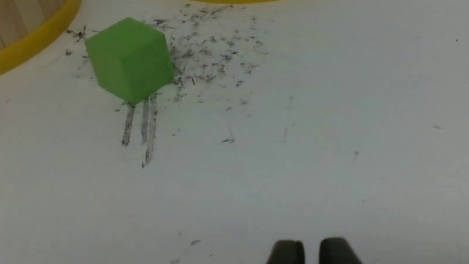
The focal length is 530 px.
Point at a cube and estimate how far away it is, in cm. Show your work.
Pixel: (128, 52)
Endpoints: (113, 25), (150, 95)
Span in pixels = √((150 - 113)² + (95 - 25)²) = 79 px
Actual span ≈ 4.7 cm
Depth = focal length × actual span / span in pixels = 530 × 4.7 / 79 = 31.5 cm
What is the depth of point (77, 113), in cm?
31.9
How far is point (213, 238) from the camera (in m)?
0.25
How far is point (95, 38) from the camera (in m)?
0.32
